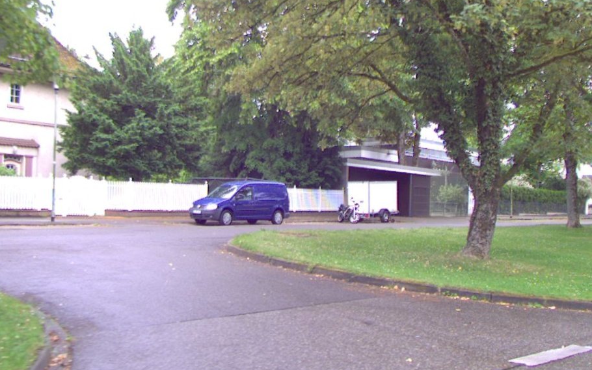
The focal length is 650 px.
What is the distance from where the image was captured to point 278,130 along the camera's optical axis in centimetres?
3699

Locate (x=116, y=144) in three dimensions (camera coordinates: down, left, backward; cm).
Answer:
(-171, 776, -2730)

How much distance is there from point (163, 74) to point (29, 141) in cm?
795

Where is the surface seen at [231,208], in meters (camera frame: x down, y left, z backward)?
(0.92, 2.61, -25.83)

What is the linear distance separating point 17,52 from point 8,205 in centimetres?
1703

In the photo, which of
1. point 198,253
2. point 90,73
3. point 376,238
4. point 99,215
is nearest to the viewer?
point 198,253

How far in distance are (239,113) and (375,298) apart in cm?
2803

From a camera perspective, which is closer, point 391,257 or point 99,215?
point 391,257

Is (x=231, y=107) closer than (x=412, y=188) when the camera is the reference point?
Yes

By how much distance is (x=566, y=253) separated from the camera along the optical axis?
17.8 m

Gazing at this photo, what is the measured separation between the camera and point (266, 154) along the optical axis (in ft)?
119

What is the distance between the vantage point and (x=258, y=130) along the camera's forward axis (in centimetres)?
3641

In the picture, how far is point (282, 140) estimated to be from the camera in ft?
118

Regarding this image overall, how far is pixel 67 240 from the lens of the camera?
47.0ft

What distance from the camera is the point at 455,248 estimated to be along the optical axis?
58.2 feet

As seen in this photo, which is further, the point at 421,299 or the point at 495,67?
the point at 495,67

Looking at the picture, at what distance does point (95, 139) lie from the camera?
92.8 ft

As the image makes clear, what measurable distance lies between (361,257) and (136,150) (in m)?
17.0

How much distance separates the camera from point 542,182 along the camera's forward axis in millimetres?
72196

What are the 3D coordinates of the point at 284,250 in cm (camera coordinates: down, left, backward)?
(133, 27, -1365)

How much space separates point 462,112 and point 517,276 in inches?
159

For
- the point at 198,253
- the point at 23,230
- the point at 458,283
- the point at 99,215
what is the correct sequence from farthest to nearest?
the point at 99,215
the point at 23,230
the point at 198,253
the point at 458,283

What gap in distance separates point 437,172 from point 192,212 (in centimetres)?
2591
